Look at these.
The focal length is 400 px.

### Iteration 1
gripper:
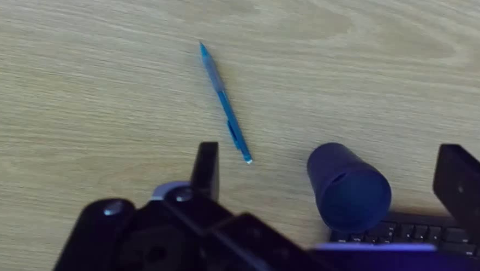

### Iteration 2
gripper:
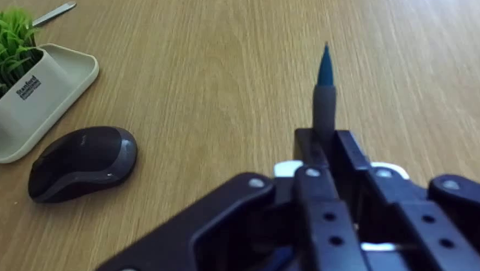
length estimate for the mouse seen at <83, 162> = 9.3cm
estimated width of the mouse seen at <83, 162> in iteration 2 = 5.4cm
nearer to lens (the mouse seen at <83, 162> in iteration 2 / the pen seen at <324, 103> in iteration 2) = the pen
